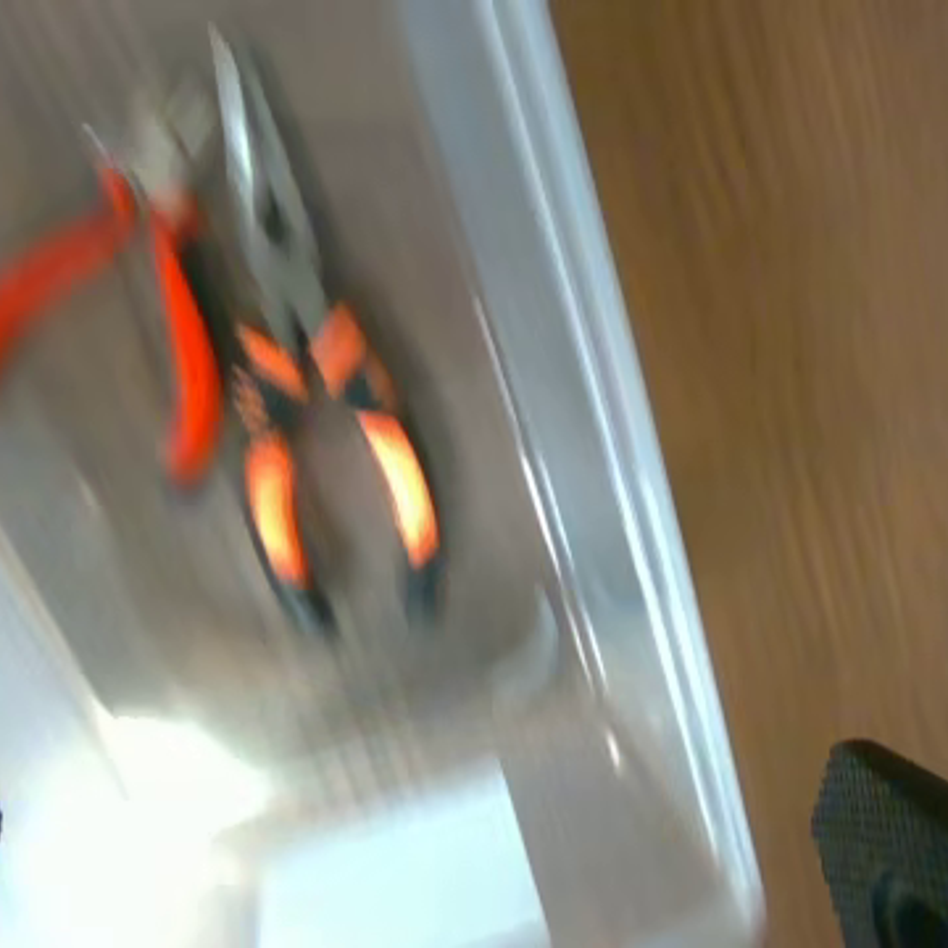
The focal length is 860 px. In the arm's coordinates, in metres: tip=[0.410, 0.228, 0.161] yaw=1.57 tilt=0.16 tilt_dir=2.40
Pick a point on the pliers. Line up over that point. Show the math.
Pliers: at (312, 333)
Going straight down, the gripper lands at: (341, 416)
Error right in the image ≈ -0.008 m
Error up in the image ≈ 0.025 m
Image right, in the arm's axes = (cos(yaw), sin(yaw)) = (cos(1.57), sin(1.57)) = (0.001, 1.000)
Image up, in the arm's axes = (-sin(yaw), cos(yaw)) = (-1.000, 0.001)
Move = error right × image right + error up × image up = -0.008 × (0.001, 1.000) + 0.025 × (-1.000, 0.001) = (-0.025, -0.008) m
Target = tip + move = (0.410, 0.228) + (-0.025, -0.008) = (0.385, 0.220) m
Length of the move = √((-0.025)² + (-0.008)²) = 0.026 m
Lined up to begin with (within 0.02 m)? 0.026 ≥ 0.02, so no
